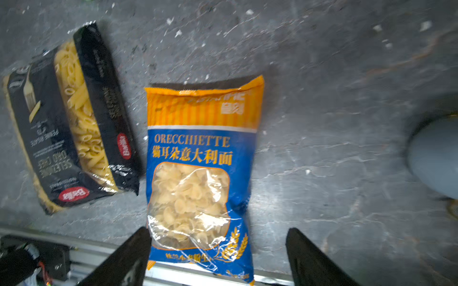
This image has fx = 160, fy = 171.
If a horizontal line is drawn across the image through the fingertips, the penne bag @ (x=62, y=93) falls above it.
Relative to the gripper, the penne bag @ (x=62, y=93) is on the left.
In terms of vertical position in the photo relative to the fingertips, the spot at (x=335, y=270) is further down.
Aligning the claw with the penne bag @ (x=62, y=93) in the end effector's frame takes 9.3 inches left and 1.6 inches up.
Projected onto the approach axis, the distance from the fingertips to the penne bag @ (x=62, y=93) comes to 7.5 inches.
